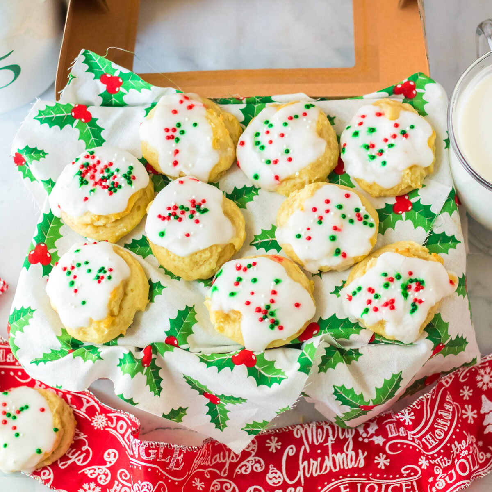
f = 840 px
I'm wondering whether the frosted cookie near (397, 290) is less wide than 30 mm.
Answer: No
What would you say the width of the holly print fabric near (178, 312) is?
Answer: roughly 261 mm
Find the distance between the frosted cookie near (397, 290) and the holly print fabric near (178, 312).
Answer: approx 124 mm
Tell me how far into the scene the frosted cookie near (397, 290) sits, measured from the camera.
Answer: Its depth is about 455 mm.
